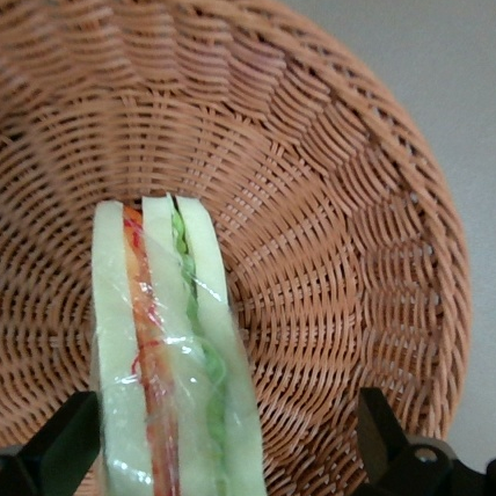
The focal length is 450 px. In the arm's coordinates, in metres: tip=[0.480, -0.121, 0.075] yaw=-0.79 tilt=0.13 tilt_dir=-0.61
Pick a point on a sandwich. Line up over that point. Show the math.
Sandwich: pixel (173, 366)
Where the gripper would land: (258, 377)
Gap right in the picture ≈ -0.030 m
Gap up in the picture ≈ 0.011 m
Picture right, in the arm's axes = (cos(yaw), sin(yaw)) = (cos(-0.79), sin(-0.79)) = (0.704, -0.710)
Picture up, in the arm's axes = (-sin(yaw), cos(yaw)) = (0.710, 0.704)
Move = gap right × picture right + gap up × picture up = -0.030 × (0.704, -0.710) + 0.011 × (0.710, 0.704) = (-0.013, 0.029) m
New position = tip + move = (0.480, -0.121) + (-0.013, 0.029) = (0.467, -0.092) m
Length of the move = √((-0.013)² + 0.029²) = 0.032 m
Lined up before moving (within 0.02 m)? 0.032 ≥ 0.02, so no
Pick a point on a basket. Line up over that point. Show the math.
Basket: pixel (325, 169)
Where the gripper would land: (258, 377)
Gap right in the picture ≈ 0.036 m
Gap up in the picture ≈ 0.079 m
Picture right, in the arm's axes = (cos(yaw), sin(yaw)) = (cos(-0.79), sin(-0.79)) = (0.704, -0.710)
Picture up, in the arm's axes = (-sin(yaw), cos(yaw)) = (0.710, 0.704)
Move = gap right × picture right + gap up × picture up = 0.036 × (0.704, -0.710) + 0.079 × (0.710, 0.704) = (0.081, 0.030) m
New position = tip + move = (0.480, -0.121) + (0.081, 0.030) = (0.561, -0.091) m
Length of the move = √(0.081² + 0.030²) = 0.086 m
Lined up before moving (within 0.02 m)? 0.086 ≥ 0.02, so no
